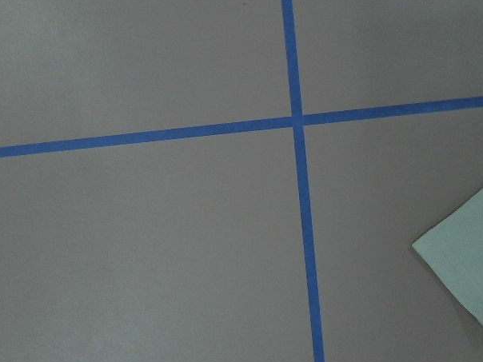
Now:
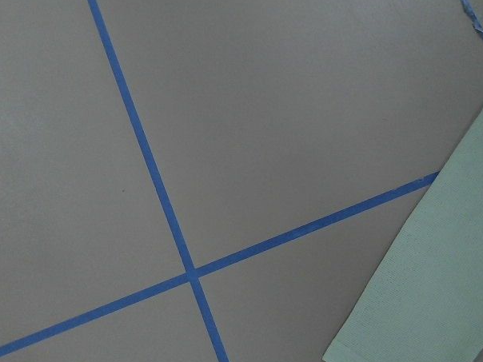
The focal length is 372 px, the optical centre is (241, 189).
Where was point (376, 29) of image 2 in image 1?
out of view
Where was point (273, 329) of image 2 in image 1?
[369, 202]
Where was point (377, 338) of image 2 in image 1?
[476, 241]
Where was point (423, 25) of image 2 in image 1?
out of view
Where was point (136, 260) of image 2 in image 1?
[239, 87]
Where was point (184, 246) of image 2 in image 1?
[296, 87]
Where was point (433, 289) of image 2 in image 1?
out of view
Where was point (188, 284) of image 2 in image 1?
[291, 128]
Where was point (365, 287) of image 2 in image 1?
out of view
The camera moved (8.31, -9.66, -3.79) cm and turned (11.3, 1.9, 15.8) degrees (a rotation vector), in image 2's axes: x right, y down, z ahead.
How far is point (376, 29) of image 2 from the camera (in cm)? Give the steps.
Match in image 1: out of view, so can't triangulate
Estimated depth ≈ 42.5 cm
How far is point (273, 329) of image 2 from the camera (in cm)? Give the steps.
Match in image 1: (369, 202)
Lens distortion: small
Corrected for the turn = (369, 202) rotated by (-11.3, -1.9, -15.8) degrees = (366, 241)
Shift in x = 366 − 273 = 93 px
Pixels from centre = 366 − 241 = 125 px
Depth = (focal length × move right − pixels from centre × move ahead) ÷ shift = (372 × 8.31 − 125 × (-3.79)) ÷ 93 = (3091.32 − (-473.75)) ÷ 93 = 3565.07 ÷ 93 = 38.3 cm
